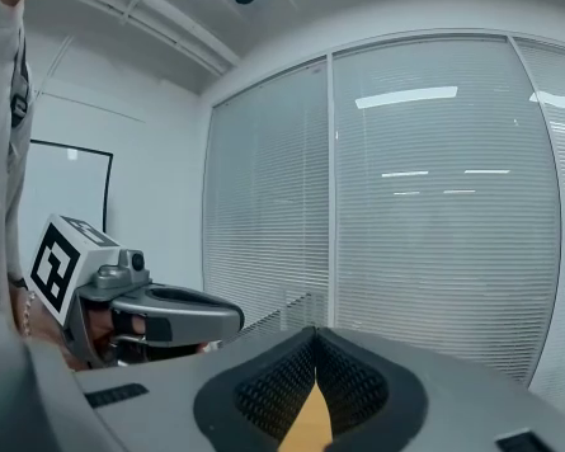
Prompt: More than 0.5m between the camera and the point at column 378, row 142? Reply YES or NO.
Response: YES.

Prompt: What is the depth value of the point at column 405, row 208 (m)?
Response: About 0.753m.

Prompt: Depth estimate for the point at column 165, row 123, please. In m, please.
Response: About 1.556m.

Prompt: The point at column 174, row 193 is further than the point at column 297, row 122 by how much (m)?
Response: About 0.539m.

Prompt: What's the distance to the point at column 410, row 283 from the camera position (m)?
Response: About 0.722m.

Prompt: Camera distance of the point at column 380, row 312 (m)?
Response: About 0.792m.

